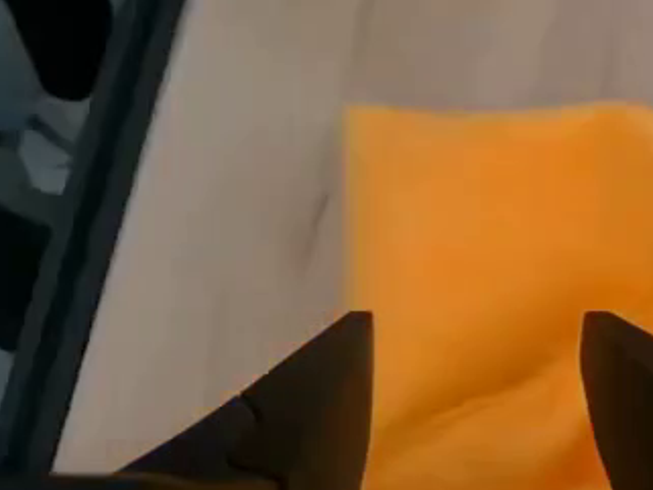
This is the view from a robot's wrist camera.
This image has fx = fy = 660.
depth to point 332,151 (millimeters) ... 190
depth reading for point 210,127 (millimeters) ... 198
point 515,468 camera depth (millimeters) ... 168
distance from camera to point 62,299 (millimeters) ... 205
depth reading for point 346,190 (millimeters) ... 189
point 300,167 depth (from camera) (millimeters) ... 192
